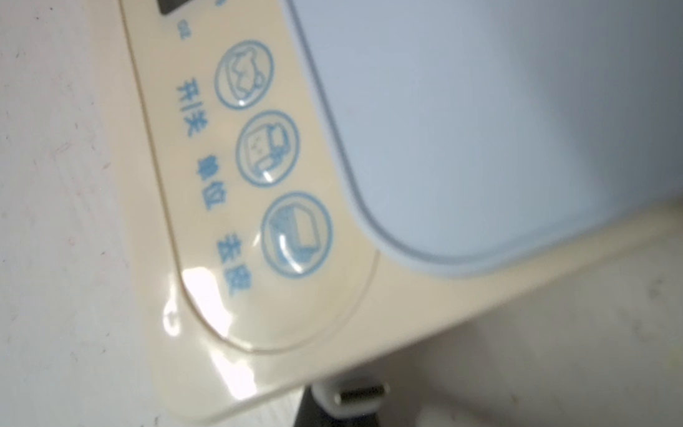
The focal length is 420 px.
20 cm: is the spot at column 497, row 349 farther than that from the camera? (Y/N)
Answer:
N
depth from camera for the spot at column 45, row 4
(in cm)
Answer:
13.1 cm
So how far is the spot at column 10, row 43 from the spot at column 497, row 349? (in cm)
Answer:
17.2 cm
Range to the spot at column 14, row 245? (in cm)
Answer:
13.4 cm
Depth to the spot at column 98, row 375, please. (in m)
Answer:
0.124 m
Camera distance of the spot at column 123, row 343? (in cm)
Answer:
12.1 cm
